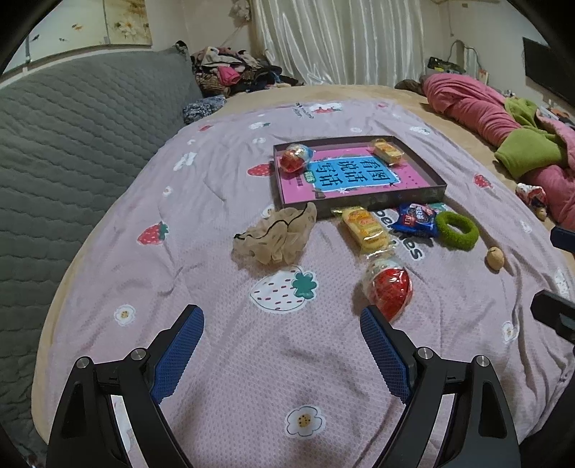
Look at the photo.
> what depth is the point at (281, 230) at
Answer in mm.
252 mm
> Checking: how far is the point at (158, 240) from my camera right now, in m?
0.325 m
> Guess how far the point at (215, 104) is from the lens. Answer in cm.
104.6 cm
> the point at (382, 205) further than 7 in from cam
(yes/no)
Yes
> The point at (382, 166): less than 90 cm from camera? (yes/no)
Yes
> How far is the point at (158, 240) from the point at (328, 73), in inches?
101.7 in
